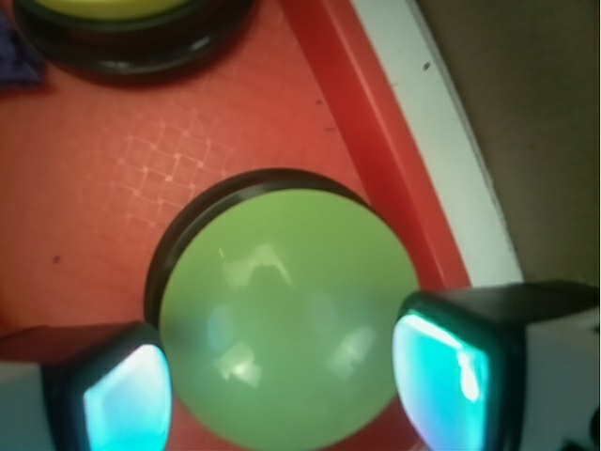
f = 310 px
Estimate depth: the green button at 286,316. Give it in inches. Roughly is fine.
3 in
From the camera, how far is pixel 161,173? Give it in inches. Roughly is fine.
4 in
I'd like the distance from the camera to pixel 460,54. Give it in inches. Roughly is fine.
5 in
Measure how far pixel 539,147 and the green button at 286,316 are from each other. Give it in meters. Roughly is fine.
0.11 m
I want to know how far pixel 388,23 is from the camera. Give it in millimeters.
123 mm
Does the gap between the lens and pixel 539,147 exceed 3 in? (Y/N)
Y
